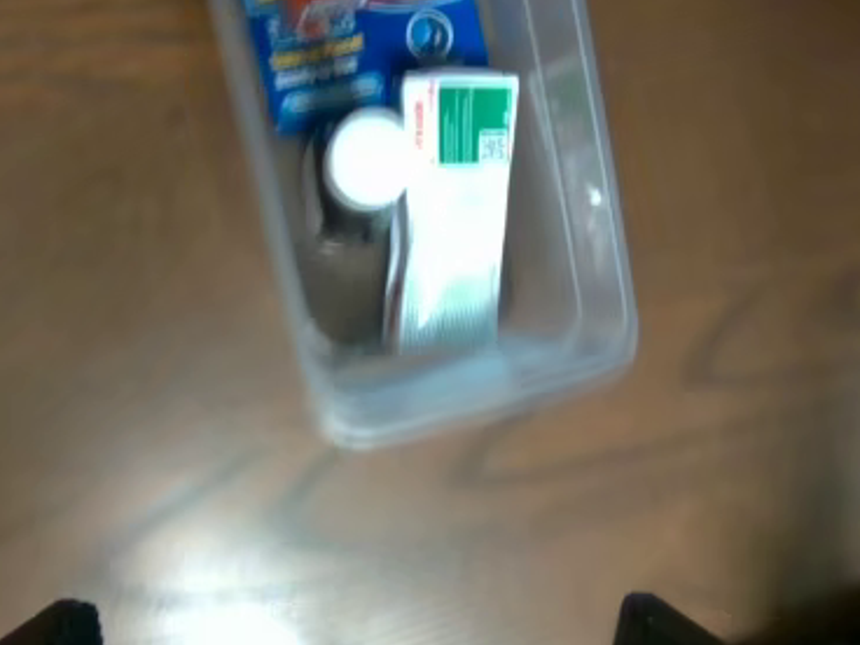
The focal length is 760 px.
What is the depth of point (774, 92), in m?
0.397
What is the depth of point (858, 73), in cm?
40.3
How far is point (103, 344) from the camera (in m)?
0.360
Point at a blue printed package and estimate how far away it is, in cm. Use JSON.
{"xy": [330, 71], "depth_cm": 32.8}
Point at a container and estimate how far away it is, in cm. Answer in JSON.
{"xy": [384, 398], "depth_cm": 31.3}
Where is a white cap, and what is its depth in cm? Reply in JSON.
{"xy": [368, 157], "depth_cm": 25.4}
